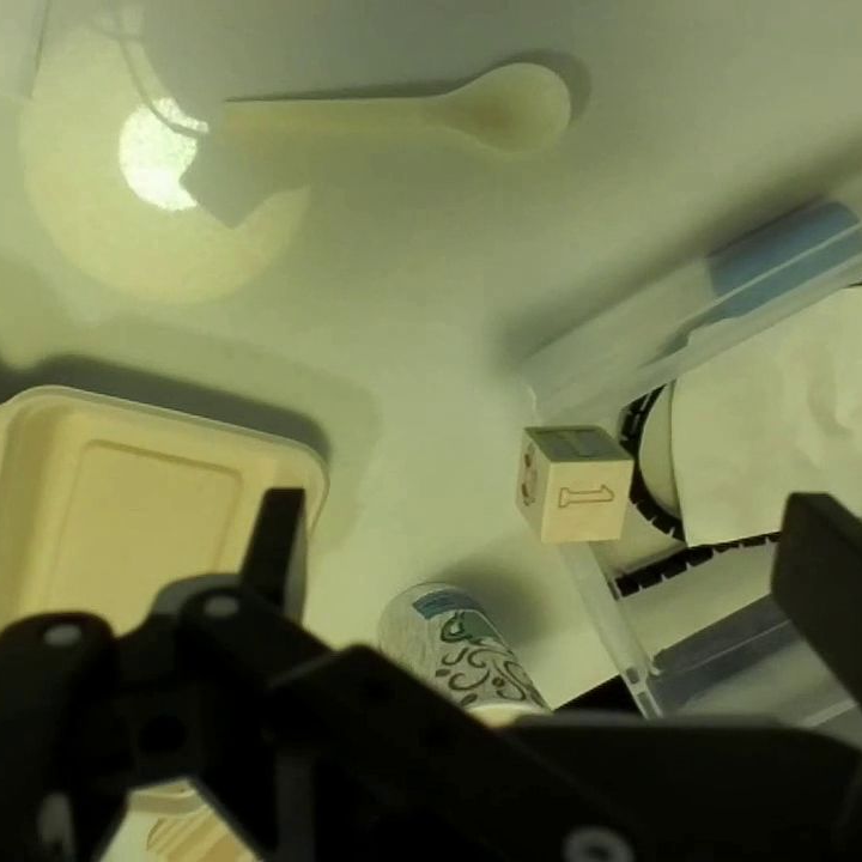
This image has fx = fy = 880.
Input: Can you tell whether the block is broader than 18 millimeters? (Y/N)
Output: Y
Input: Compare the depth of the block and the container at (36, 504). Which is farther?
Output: the container
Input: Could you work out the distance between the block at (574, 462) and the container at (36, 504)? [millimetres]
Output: approx. 257 millimeters
